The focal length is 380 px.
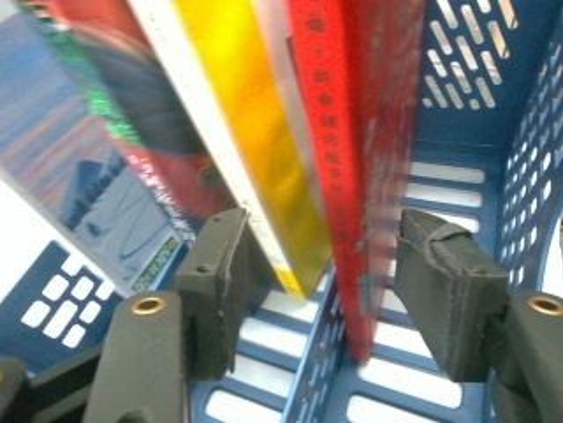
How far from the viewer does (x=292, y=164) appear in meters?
0.202

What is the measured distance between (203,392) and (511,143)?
0.270m

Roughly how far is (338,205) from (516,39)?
0.194 metres

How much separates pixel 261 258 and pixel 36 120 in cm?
14.2

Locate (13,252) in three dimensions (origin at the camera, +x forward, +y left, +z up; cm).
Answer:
(35.9, 25.1, -3.9)

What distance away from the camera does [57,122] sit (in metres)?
0.192

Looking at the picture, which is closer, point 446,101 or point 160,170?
point 160,170

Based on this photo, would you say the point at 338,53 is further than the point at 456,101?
No

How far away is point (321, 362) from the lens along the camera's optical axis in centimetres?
18.4

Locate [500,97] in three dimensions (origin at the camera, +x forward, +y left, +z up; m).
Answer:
(0.259, -0.151, 0.078)

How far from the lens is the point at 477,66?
0.247 metres

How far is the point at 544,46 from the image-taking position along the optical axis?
216 mm

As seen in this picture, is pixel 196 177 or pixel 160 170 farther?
pixel 196 177

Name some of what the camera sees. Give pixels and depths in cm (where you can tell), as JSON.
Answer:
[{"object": "blue slotted plastic file rack", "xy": [532, 113]}, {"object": "thin red book", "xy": [361, 133], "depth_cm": 10.0}]

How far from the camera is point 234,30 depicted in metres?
0.143

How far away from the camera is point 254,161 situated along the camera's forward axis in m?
0.172

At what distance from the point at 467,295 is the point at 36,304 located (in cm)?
23.6

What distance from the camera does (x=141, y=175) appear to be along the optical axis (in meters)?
0.157
